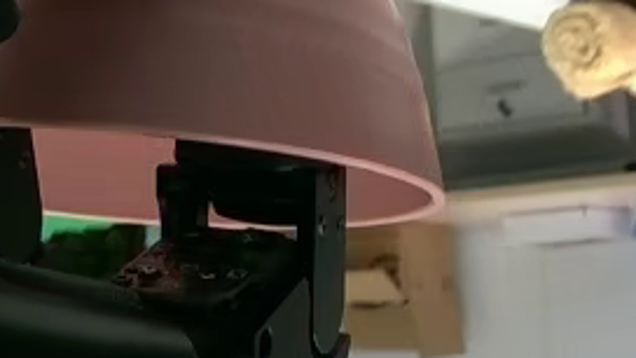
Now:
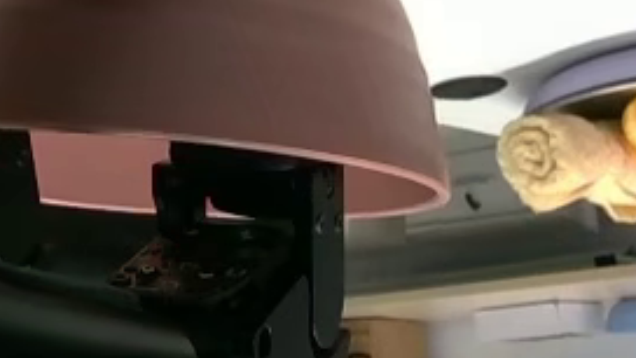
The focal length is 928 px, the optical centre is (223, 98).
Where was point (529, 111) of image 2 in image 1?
out of view
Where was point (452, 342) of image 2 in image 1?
[479, 246]
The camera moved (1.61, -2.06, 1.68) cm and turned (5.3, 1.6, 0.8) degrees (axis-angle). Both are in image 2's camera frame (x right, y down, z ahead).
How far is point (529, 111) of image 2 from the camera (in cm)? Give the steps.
In image 1: out of view, so can't triangulate
Estimated depth ≈ 63.1 cm
